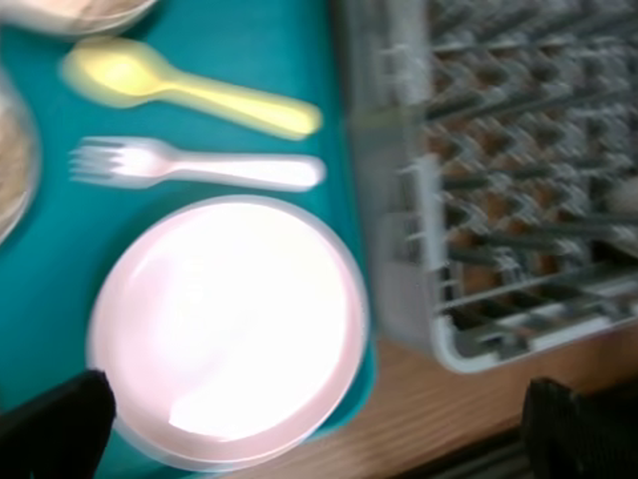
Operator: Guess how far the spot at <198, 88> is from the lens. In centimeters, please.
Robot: 28.5 cm
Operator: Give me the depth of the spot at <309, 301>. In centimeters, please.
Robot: 32.5 cm
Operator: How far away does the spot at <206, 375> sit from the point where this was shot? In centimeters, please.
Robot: 30.6 cm
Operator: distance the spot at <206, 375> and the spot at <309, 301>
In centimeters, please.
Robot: 9.0 cm
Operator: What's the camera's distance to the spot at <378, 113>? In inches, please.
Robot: 10.8 in
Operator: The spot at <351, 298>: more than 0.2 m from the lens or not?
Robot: yes
